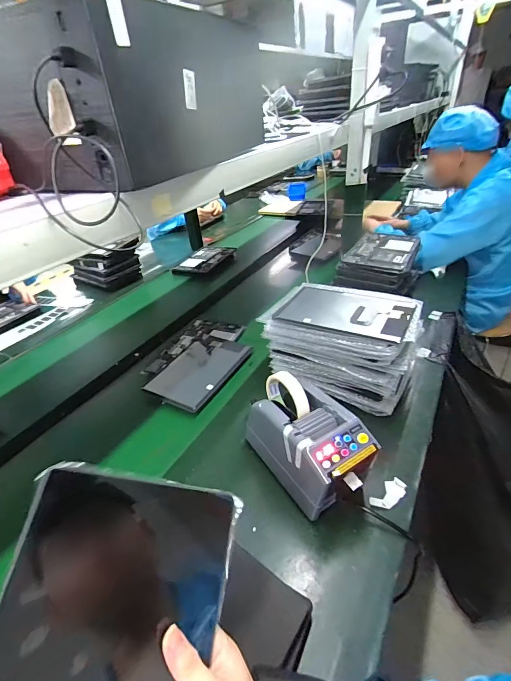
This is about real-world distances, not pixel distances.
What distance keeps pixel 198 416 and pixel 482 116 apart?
131.6cm

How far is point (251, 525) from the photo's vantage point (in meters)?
0.539

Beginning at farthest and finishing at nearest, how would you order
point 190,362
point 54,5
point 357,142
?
point 357,142
point 190,362
point 54,5

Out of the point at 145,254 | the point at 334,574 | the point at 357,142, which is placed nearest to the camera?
the point at 334,574

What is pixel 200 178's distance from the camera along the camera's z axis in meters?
0.529

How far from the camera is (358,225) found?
3.695 ft

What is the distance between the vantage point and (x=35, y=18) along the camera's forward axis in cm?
33.5

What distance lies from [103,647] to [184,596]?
0.139 metres

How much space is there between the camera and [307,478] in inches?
19.44

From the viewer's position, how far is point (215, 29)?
17.81 inches

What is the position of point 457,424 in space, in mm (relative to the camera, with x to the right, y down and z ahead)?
(513, 213, 884)

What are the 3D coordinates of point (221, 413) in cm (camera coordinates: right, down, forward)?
(-7.0, 15.2, 72.0)

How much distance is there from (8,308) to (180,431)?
3.017ft

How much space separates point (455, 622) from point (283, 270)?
1301 mm

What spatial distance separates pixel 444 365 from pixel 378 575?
512mm

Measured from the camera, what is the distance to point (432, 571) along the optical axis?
1089 mm

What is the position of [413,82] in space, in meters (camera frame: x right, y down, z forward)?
(0.952, -1.555, 2.097)

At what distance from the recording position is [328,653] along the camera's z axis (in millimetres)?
411

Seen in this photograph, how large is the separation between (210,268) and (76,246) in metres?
1.002

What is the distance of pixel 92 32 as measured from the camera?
1.068ft

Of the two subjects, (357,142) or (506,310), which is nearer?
(357,142)

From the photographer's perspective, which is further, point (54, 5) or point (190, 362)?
point (190, 362)

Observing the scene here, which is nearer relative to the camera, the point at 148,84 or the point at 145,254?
the point at 148,84
